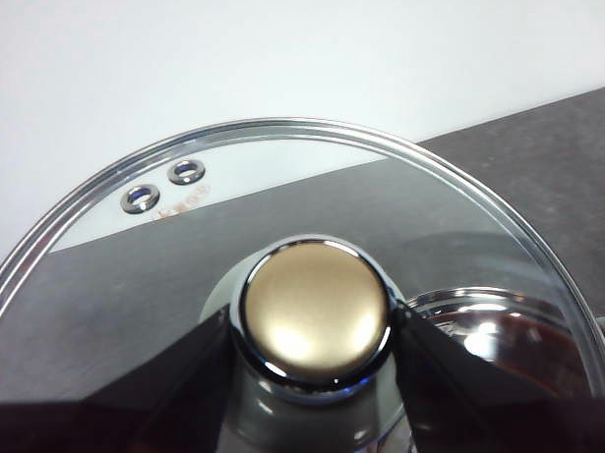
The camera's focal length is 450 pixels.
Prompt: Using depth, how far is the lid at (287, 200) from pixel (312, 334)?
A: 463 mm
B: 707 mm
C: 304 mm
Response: B: 707 mm

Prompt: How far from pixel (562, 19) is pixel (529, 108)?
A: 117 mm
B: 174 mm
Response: B: 174 mm

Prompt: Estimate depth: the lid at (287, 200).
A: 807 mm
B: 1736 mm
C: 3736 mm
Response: A: 807 mm

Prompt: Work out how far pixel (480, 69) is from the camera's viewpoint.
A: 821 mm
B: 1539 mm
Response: A: 821 mm

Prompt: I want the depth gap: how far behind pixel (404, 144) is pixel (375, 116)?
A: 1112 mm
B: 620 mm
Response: B: 620 mm

